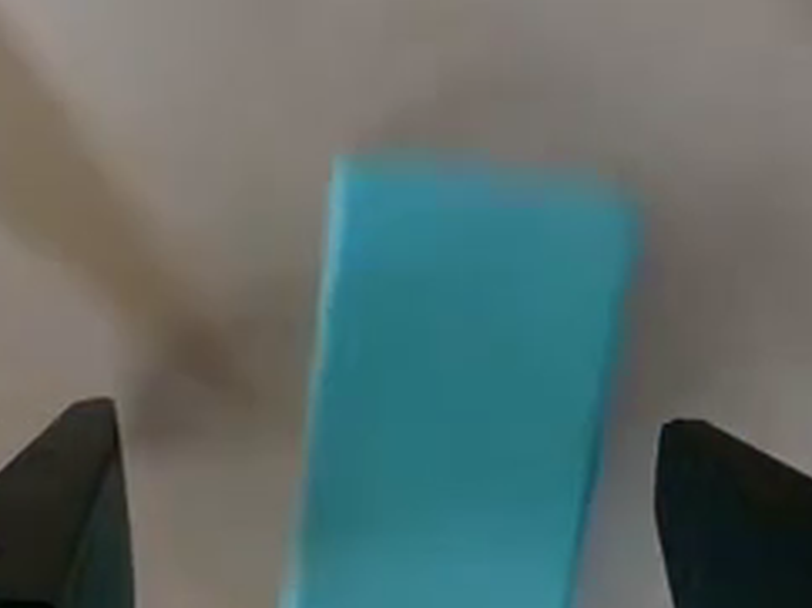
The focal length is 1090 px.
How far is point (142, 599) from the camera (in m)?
0.121
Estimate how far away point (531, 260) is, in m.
0.108
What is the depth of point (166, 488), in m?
0.119
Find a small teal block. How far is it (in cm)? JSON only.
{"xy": [484, 253], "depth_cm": 10.8}
